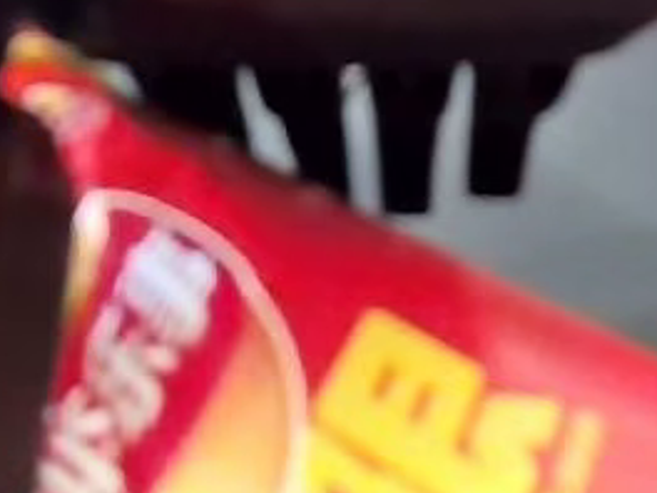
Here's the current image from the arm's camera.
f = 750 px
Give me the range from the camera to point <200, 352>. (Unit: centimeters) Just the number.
9.4

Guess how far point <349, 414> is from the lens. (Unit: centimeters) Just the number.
10.0

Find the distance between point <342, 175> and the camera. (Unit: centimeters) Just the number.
11.3

